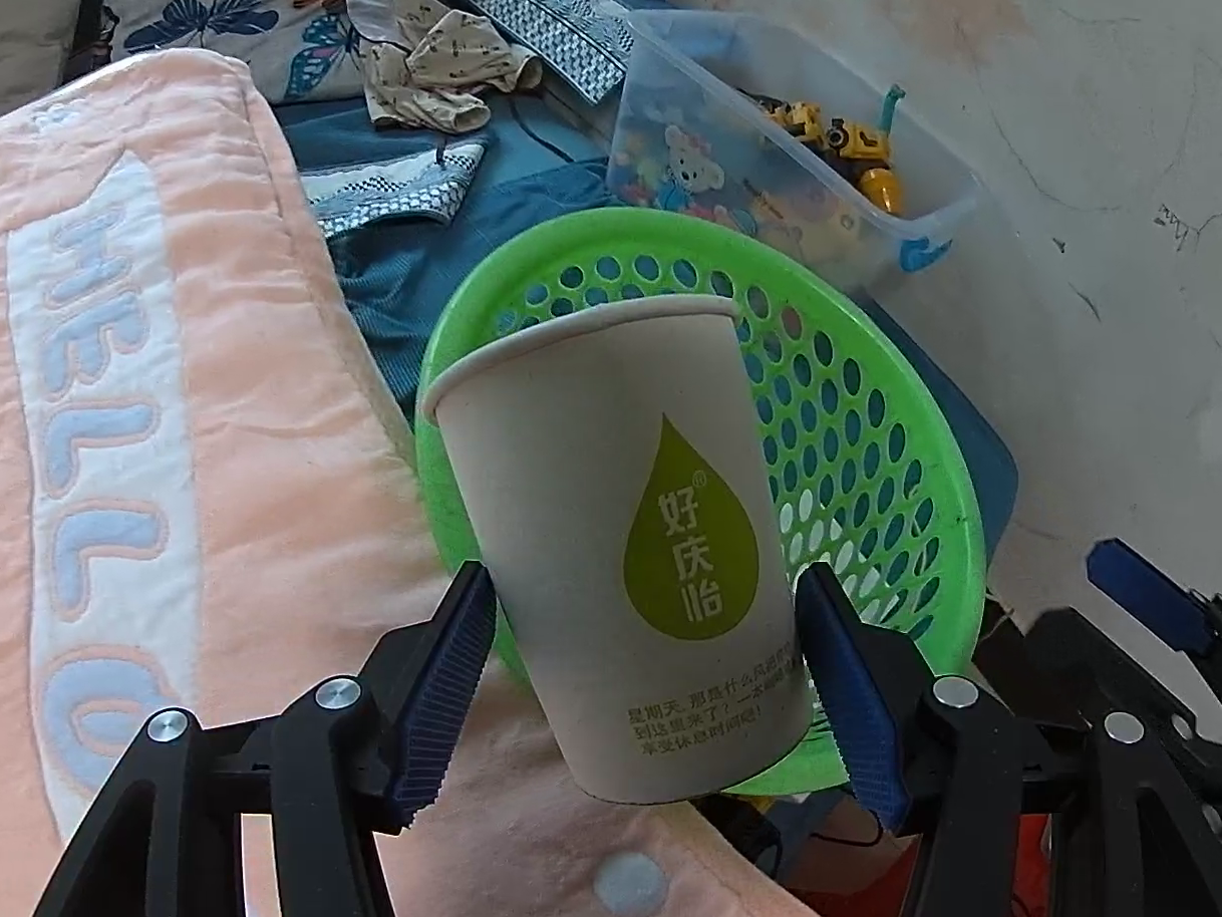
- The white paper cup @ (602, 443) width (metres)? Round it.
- 0.05 metres.
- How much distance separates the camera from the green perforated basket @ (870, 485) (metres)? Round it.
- 0.34 metres.
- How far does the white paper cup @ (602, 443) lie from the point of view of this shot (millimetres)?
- 91 millimetres.
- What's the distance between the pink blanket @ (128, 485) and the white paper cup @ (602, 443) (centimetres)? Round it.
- 19 centimetres.
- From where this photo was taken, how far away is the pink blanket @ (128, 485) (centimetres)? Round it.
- 16 centimetres.
